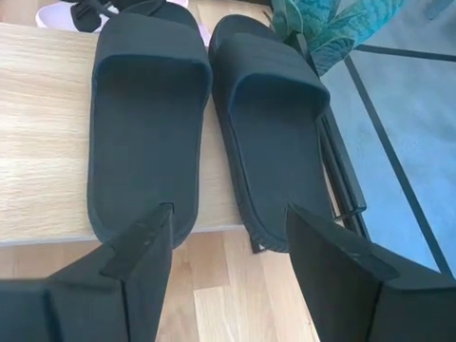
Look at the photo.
Q: What is the projected distance from the fingertips to the black slide near (271,94) along the approach direction, in metres?
A: 0.166 meters.
Q: Homework: in the wrist camera image, how far above or below the gripper axis is the black slide near (271,94), in metres?
A: Up 0.025 meters.
Q: sideways move needed to align with the black slide near (271,94), in metres?
A: Right 0.046 meters.
